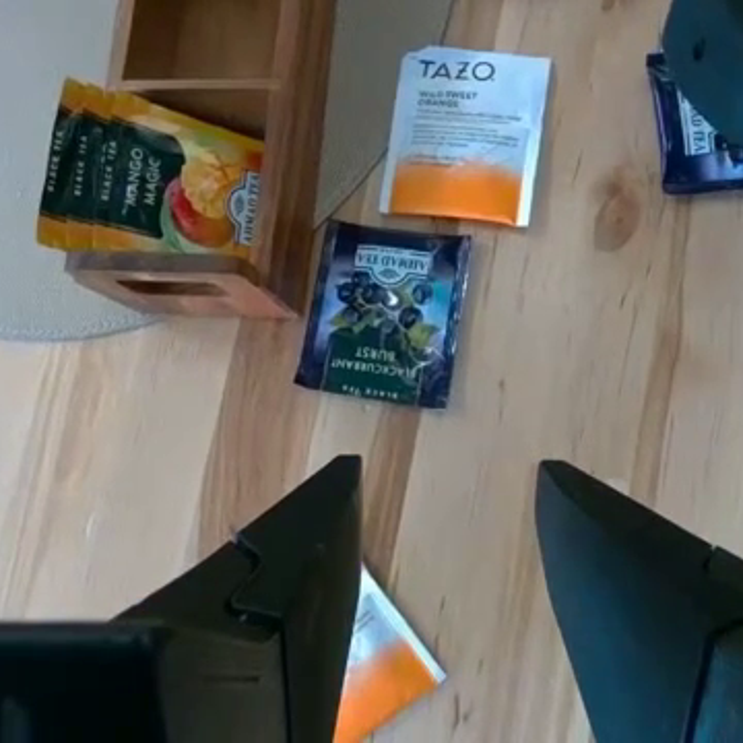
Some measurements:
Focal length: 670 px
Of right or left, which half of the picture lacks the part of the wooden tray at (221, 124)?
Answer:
Right.
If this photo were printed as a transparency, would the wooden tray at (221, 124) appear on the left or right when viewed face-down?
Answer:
Right.
